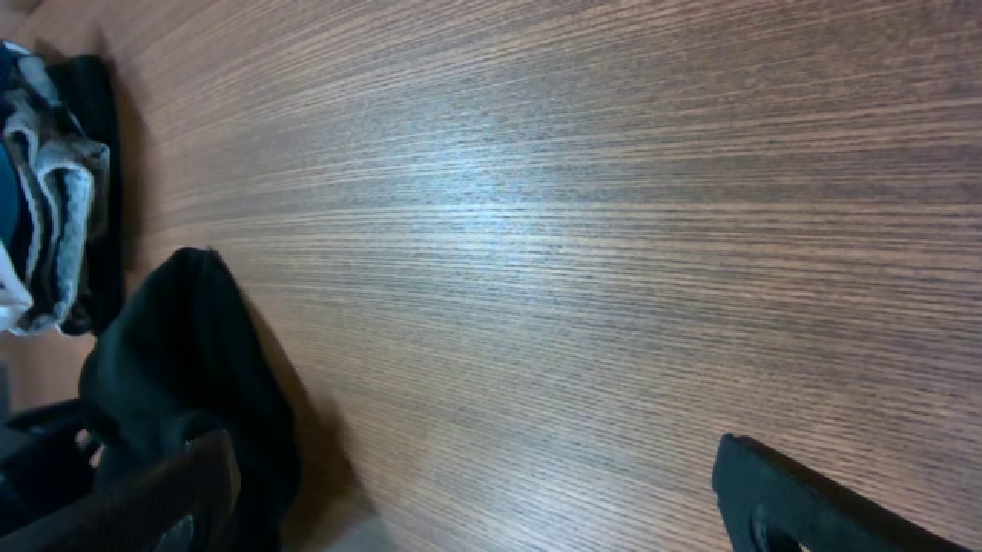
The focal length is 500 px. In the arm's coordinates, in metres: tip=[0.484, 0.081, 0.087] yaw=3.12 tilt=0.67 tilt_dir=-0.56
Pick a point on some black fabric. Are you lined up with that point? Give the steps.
Black fabric: at (175, 382)
Where the gripper would land, going straight down: (642, 349)
Offset right in the picture ≈ -0.265 m
Offset up in the picture ≈ -0.052 m
Picture right, in the arm's axes = (cos(yaw), sin(yaw)) = (cos(3.12), sin(3.12)) = (-1.000, 0.022)
Picture up, in the arm's axes = (-sin(yaw), cos(yaw)) = (-0.022, -1.000)
Move = offset right × picture right + offset up × picture up = -0.265 × (-1.000, 0.022) + (-0.052) × (-0.022, -1.000) = (0.266, 0.046) m
New position = tip + move = (0.484, 0.081) + (0.266, 0.046) = (0.750, 0.127) m
Length of the move = √(0.266² + 0.046²) = 0.270 m
Lined up (within 0.02 m)? 0.270 ≥ 0.02, so no
